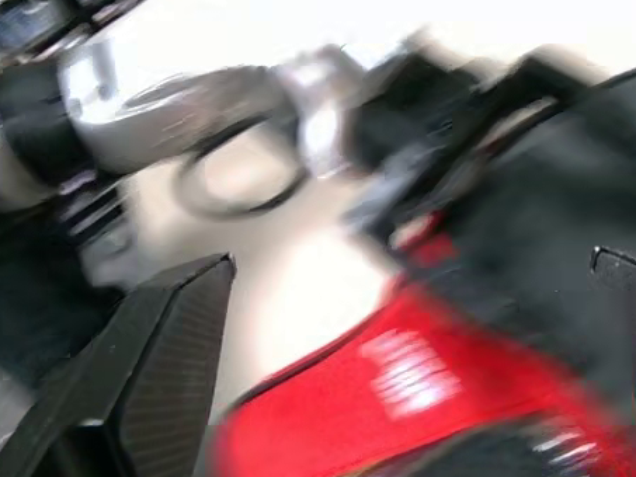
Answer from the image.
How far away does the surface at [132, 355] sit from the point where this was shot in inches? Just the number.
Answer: 2.7
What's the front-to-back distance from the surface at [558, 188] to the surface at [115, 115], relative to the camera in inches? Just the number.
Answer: 1.6
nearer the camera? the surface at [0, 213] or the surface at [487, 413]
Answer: surface at [487, 413]
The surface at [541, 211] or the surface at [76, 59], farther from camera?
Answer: surface at [76, 59]
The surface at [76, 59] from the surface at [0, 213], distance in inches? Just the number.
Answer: 3.3
